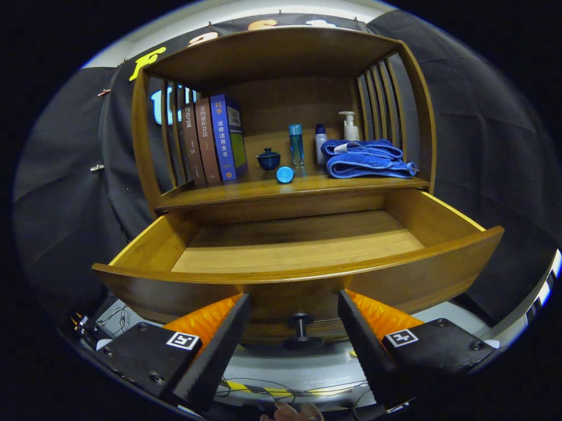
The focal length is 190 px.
Between pixel <363, 187> and pixel <159, 293>, the one more in the foreground is pixel <159, 293>.
The camera depth at pixel <182, 116> is 16.0 in.
Out of pixel <196, 285> and pixel <202, 154>, the one further from the camera is pixel <202, 154>.
Straight-line distance, pixel <291, 112> to pixel <159, 293>: 25.2 in.
The camera's distance to pixel <291, 112> comes out to 22.0 in.
